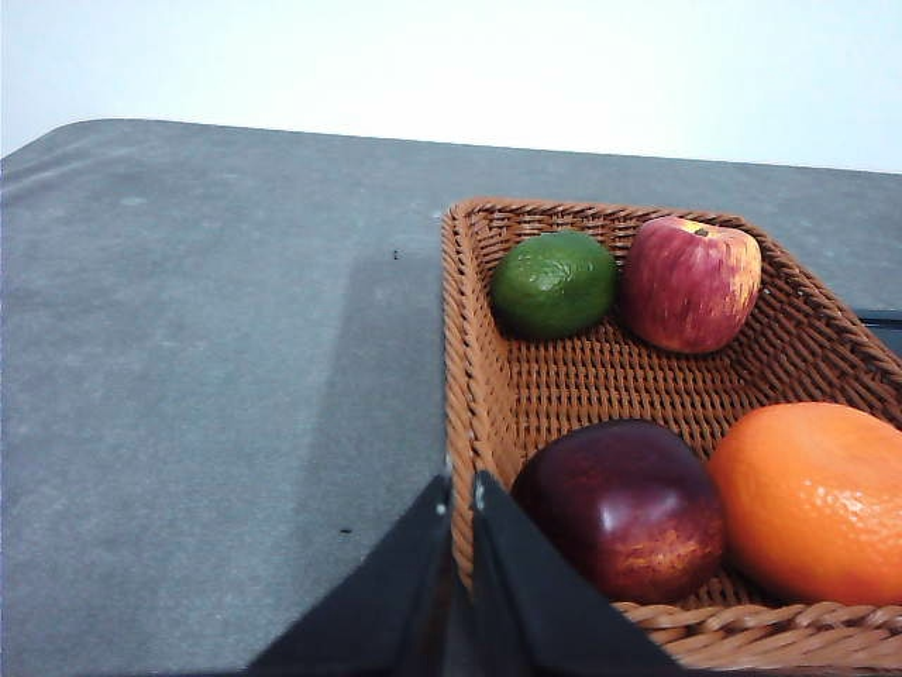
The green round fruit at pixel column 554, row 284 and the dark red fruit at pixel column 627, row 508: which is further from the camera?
The green round fruit.
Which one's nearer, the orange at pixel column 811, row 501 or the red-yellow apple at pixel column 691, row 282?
The orange.
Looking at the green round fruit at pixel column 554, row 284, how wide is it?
7.2 centimetres.
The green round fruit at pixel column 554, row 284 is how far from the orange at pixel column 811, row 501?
16.5 centimetres.
